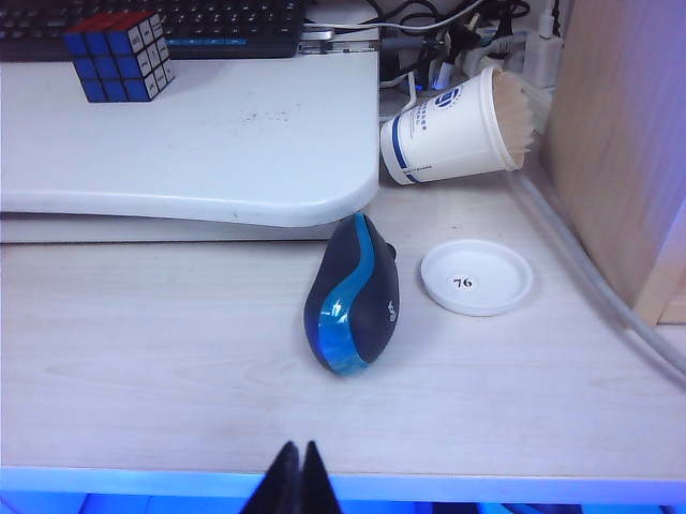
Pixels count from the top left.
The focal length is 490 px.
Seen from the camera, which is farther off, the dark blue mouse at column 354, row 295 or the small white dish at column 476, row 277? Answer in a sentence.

Of the pair the dark blue mouse at column 354, row 295 and the small white dish at column 476, row 277, the one farther out is the small white dish.

